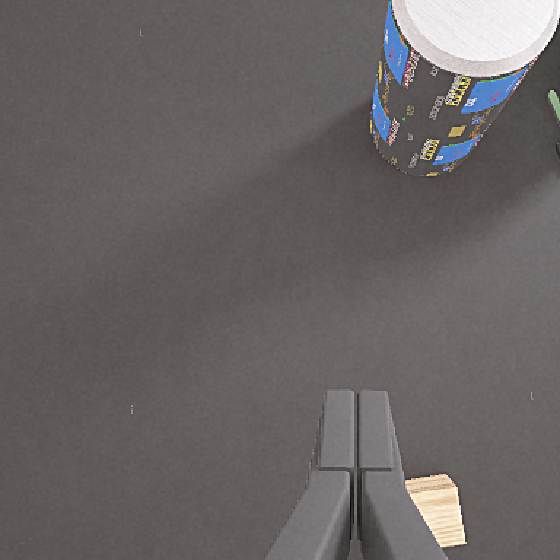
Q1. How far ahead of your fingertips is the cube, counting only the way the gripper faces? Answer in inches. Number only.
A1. 3.8

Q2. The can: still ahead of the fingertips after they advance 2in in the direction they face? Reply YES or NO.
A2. YES.

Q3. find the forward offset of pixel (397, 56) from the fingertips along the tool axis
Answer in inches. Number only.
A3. 5.5

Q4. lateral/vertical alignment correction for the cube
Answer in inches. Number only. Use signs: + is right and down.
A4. +1.7, +5.3

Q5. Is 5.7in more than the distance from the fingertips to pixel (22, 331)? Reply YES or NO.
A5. NO.

